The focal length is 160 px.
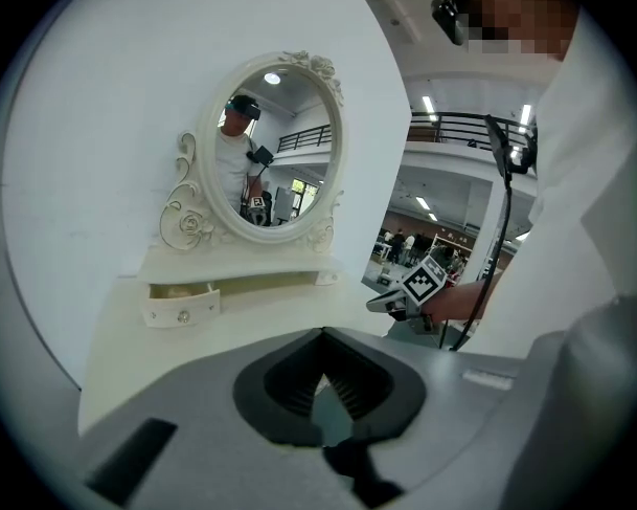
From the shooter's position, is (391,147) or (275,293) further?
(391,147)

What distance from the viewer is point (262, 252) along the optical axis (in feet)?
1.872

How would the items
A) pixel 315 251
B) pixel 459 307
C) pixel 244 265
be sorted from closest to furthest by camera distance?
pixel 459 307, pixel 244 265, pixel 315 251

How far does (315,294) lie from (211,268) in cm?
39.4

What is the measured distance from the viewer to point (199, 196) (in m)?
0.353

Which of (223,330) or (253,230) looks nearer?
(223,330)

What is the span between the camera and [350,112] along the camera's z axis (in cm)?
56.9

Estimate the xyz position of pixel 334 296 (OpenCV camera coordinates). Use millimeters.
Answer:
(68, 181, 664)

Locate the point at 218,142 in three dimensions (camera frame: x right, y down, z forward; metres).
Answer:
(-0.283, -0.318, 0.344)

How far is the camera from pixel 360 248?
1.112 m

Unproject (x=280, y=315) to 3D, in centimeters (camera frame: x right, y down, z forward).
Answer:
(-11.3, 18.3, 45.0)

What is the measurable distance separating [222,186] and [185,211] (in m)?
0.123

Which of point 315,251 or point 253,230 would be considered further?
point 315,251

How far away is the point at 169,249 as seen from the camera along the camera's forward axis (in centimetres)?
34.1

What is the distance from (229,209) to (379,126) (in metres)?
0.948

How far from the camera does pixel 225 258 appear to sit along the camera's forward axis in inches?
17.96

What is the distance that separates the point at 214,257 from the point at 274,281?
25.4cm

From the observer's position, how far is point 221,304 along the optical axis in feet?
1.297

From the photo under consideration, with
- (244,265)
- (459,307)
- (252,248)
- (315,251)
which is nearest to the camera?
(459,307)

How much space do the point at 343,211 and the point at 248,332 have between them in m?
0.692

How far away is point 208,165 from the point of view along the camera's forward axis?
33.0 cm

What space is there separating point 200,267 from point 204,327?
0.508ft

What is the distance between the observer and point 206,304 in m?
0.321
